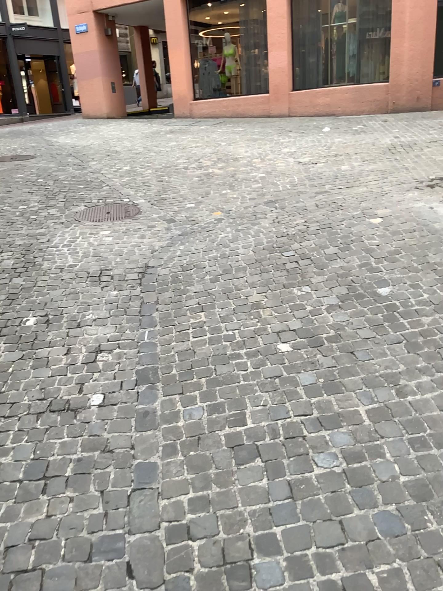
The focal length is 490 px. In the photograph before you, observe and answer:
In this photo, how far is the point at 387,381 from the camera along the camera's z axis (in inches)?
91.7

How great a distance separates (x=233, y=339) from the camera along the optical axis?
284 centimetres

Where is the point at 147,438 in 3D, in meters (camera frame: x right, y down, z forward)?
(-0.32, 0.66, 2.17)

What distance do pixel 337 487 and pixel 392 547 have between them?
0.93ft

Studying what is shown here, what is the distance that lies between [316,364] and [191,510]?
1025mm

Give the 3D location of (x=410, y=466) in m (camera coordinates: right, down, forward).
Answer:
(0.72, 0.67, 1.87)

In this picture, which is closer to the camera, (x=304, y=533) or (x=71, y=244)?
(x=304, y=533)

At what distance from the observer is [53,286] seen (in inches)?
145

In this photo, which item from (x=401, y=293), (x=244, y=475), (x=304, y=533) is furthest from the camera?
(x=401, y=293)

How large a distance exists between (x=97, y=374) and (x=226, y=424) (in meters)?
0.83

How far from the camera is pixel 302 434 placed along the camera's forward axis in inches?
82.4

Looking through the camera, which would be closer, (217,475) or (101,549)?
(101,549)

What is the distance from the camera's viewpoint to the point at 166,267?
3867 millimetres

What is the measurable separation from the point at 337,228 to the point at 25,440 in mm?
2906

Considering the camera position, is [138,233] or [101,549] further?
[138,233]

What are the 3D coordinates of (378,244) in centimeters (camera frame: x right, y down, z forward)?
(118, -33, 367)

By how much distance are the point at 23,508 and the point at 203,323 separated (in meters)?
1.48

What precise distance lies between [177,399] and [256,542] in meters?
0.88

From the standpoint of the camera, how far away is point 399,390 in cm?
226

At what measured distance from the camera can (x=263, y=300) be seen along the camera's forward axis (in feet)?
10.5

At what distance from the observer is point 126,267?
3932 millimetres

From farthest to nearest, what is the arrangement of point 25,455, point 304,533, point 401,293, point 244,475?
point 401,293
point 25,455
point 244,475
point 304,533

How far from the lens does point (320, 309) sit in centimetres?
300
